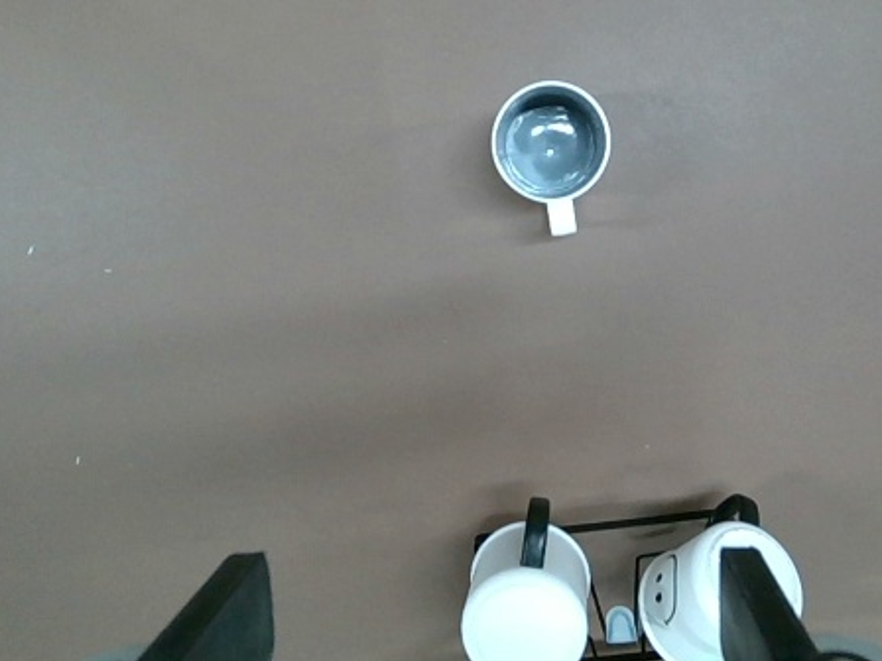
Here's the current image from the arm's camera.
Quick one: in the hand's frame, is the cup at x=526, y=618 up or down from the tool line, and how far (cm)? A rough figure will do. Shift 21 centimetres down.
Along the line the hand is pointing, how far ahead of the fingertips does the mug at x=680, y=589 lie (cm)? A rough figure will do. 36 centimetres ahead.
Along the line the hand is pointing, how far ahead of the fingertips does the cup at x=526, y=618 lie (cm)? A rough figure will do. 34 centimetres ahead.
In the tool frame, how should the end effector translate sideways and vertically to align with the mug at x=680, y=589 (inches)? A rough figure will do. It's 4 inches right and 8 inches down in the gripper's frame.
